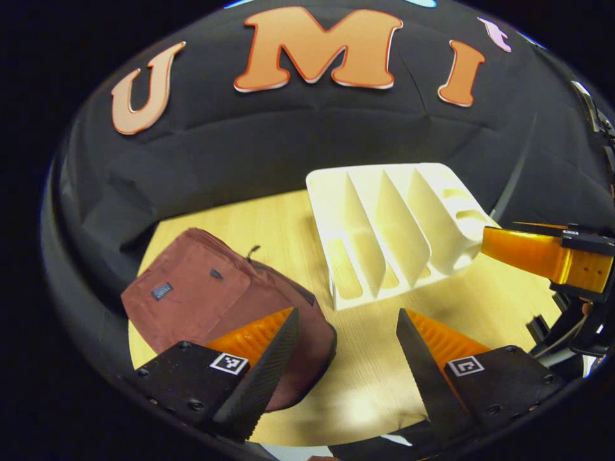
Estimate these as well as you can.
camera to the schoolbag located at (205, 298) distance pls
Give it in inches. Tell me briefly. Looking through the camera, the schoolbag located at (205, 298) is about 12.3 inches away.
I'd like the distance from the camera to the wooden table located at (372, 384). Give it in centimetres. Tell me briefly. The wooden table located at (372, 384) lies at roughly 22.1 centimetres from the camera.
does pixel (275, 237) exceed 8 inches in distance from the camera Yes
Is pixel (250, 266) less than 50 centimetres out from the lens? Yes
